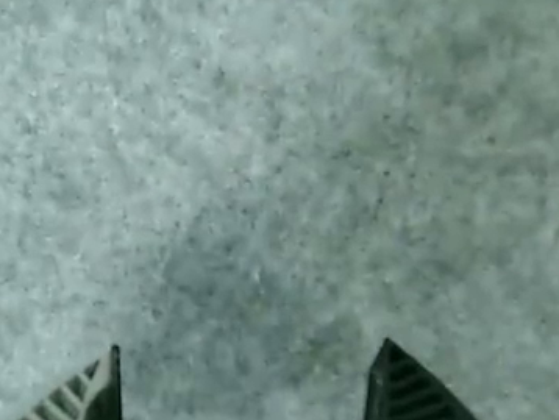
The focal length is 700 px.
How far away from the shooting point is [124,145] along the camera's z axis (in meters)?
0.127

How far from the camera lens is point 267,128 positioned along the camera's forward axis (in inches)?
5.16

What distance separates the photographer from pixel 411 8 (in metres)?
0.134

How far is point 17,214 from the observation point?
12.5 centimetres

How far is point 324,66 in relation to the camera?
0.132 metres

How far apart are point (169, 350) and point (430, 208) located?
56 millimetres

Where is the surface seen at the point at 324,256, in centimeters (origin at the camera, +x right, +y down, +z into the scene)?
(0.8, 0.9, 13.5)

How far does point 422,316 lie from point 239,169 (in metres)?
0.045

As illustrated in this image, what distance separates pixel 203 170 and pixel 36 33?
0.126 ft

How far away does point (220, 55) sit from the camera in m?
0.129

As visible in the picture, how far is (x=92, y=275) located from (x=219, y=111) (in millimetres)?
38

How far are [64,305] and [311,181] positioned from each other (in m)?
0.051

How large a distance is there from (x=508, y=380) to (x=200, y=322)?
0.201ft

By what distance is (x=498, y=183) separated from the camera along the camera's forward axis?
14.0cm

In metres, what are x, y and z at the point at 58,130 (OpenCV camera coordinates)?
(-0.040, -0.015, 0.125)

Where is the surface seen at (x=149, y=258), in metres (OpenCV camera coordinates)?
(-0.024, 0.009, 0.129)

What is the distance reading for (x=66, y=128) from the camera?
0.125 meters

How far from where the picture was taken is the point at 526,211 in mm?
141
